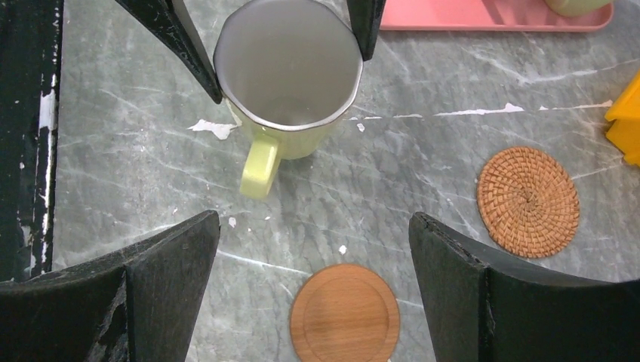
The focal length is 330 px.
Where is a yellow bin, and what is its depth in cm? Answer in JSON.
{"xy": [623, 115], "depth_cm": 30.7}
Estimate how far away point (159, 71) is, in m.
0.287
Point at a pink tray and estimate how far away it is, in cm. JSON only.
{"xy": [427, 16], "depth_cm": 33.8}
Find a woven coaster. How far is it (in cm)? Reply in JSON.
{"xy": [527, 195], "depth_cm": 31.0}
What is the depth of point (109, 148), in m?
0.267
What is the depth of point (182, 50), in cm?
14.6
